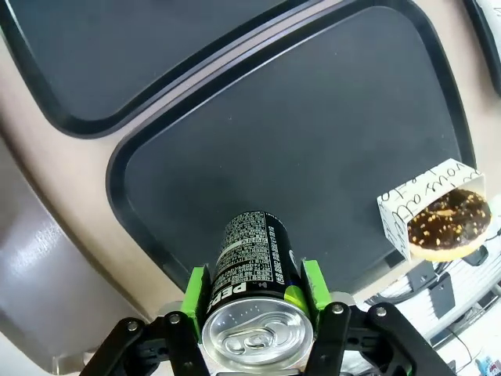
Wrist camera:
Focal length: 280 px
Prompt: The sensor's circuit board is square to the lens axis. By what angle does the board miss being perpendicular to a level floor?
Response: 69°

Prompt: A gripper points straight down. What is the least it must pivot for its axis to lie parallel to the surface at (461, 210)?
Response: 4°

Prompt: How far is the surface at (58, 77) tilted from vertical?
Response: 90°

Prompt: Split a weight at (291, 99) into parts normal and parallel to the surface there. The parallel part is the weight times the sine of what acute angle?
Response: 0°

